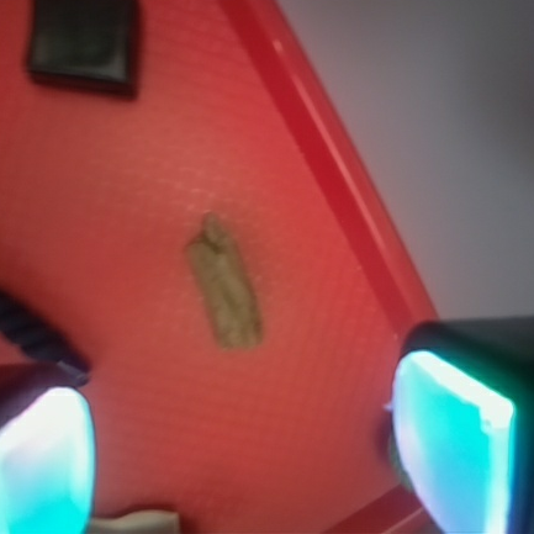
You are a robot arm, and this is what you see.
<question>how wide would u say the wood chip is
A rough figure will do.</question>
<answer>I'd estimate 2 cm.</answer>
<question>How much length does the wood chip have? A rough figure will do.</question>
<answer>6 cm end to end.</answer>
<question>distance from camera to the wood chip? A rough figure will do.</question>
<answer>The depth is 18 cm.</answer>
